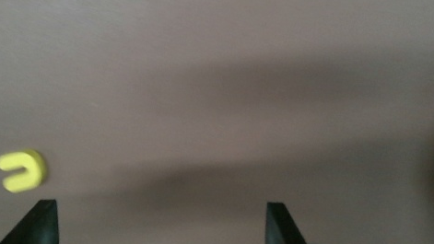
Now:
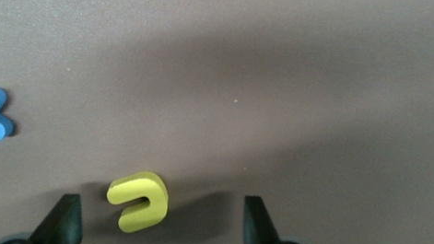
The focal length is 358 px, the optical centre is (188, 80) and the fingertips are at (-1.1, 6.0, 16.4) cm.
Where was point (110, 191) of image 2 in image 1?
out of view
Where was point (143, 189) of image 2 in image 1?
[23, 161]
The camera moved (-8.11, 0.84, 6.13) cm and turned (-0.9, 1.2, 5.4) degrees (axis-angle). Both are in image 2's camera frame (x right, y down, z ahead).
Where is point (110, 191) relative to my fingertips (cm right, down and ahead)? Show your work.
Same point in image 1: out of view, so can't triangulate
Estimated depth: about 15.5 cm
Right of the camera = (x - centre x) * depth / focal length = (110 - 188) * 15.5 / 358 = -3.4 cm
Down from the camera = (y - centre y) * depth / focal length = (191 - 80) * 15.5 / 358 = 4.8 cm
Offset = (right, down, depth) - fingertips = (-3.4, 4.8, 15.5) - (-1.1, 6.0, 16.4) = (-2.3, -1.2, -0.9) cm
If I closed now, would that point be between the fingertips? maybe
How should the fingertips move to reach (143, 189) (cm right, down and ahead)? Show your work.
Same point in image 1: (23, 161)
Lens distortion: small
Corrected for the turn = (23, 161) rotated by (0.9, -1.2, -5.4) degrees = (23, 171)
Parallax in x = 23 - 143 = -120 px
Pixels from centre = 23 - 188 = -165 px
Depth = (focal length * move right - pixels from centre * move ahead) / parallax = (358 * (-8.11) - (-165) * 6.13) / (-120) = (-2903.38 - (-1011.45)) / (-120) = -1891.93 / (-120) = 15.8 cm
Right of the camera = (x - centre x) * depth / focal length = (143 - 188) * 15.8 / 358 = -2.0 cm
Down from the camera = (y - centre y) * depth / focal length = (189 - 80) * 15.8 / 358 = 4.8 cm
Offset = (right, down, depth) - fingertips = (-2.0, 4.8, 15.8) - (-1.1, 6.0, 16.4) = (-0.9, -1.2, -0.6) cm
If I closed now, would that point be between the fingertips? maybe
